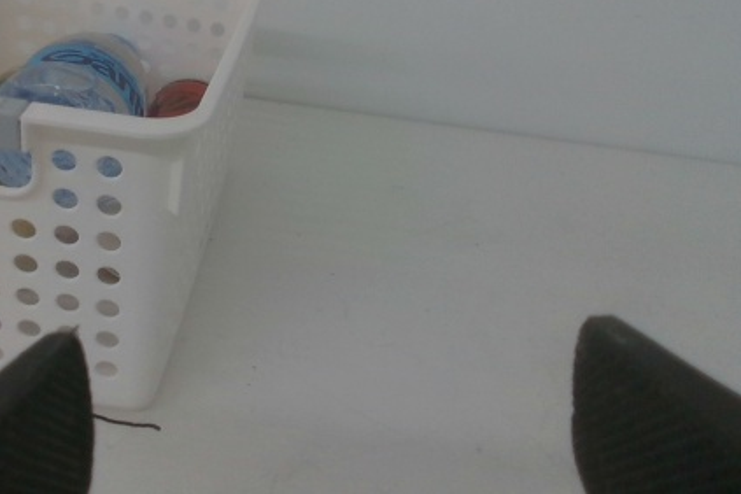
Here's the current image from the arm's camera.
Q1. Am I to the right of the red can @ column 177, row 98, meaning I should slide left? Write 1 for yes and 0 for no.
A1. 1

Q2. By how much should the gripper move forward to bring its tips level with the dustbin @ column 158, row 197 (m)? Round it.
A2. approx. 0.15m

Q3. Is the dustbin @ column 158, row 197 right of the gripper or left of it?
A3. left

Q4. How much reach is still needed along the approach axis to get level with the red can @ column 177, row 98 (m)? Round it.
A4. approx. 0.37m

